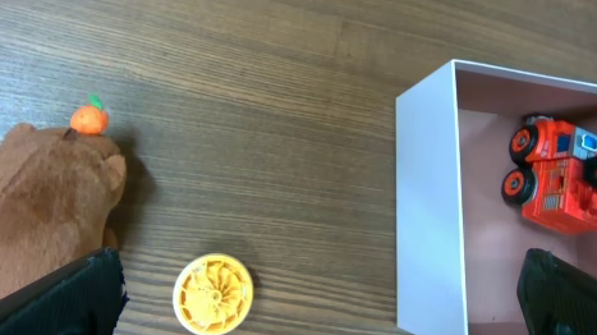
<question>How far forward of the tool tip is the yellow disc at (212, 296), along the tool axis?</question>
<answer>roughly 4.8 in</answer>
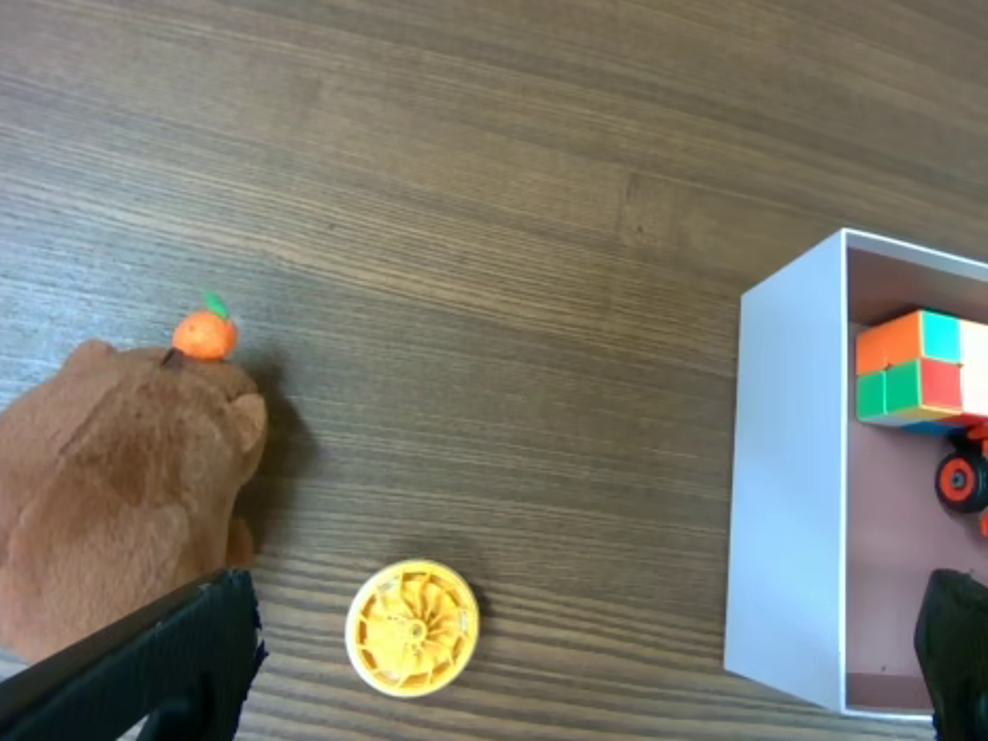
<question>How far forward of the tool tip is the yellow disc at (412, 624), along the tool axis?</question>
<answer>roughly 4.9 in</answer>
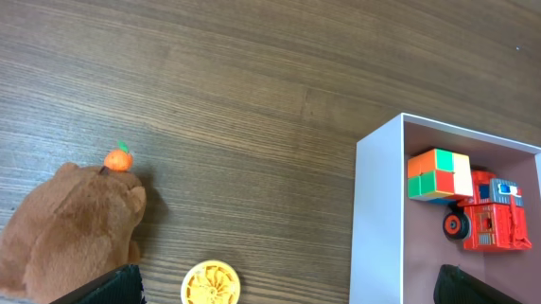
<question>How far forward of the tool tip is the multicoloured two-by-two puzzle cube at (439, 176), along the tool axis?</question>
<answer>roughly 9.0 in</answer>
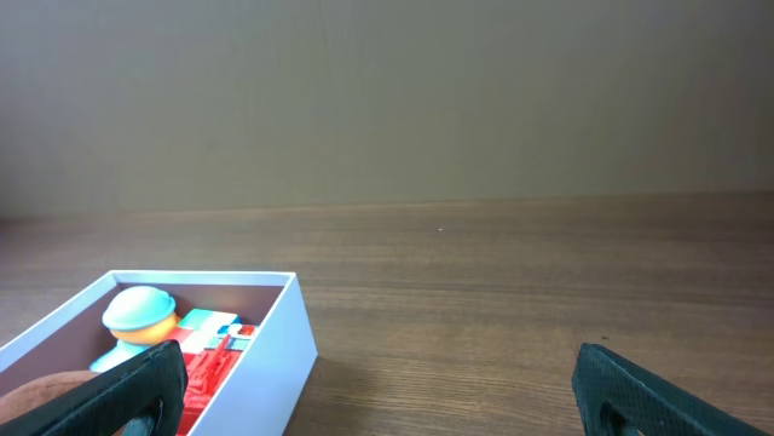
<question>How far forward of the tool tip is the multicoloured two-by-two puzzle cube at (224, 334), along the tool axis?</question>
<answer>roughly 6.1 in</answer>
